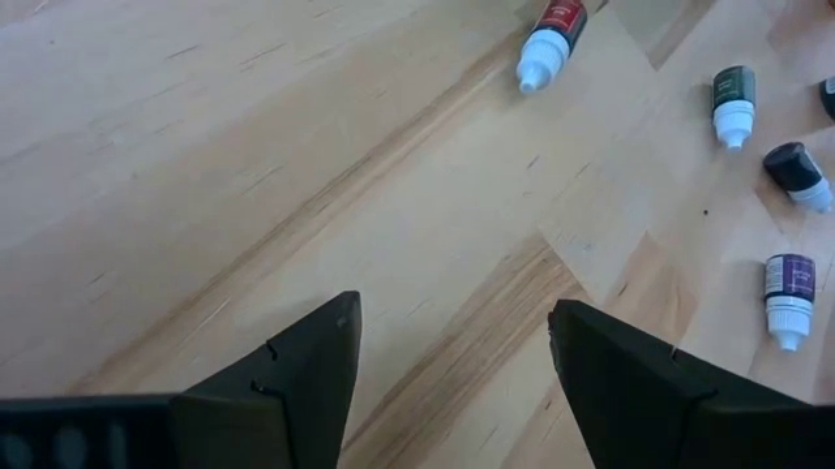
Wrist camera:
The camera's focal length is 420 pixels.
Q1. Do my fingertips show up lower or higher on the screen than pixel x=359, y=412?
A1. Higher.

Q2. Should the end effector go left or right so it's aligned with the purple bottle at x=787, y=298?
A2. right

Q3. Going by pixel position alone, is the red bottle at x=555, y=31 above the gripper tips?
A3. Yes.

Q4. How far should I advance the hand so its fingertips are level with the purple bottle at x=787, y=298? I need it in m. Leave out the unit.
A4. 0.086

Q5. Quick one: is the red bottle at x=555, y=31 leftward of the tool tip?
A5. No.

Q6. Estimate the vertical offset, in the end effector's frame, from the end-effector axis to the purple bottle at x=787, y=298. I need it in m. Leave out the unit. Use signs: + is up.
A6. -0.042

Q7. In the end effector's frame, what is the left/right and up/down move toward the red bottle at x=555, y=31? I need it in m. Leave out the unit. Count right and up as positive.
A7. (0.042, 0.076)

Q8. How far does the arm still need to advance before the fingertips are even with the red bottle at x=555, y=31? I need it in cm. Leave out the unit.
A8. 8.7

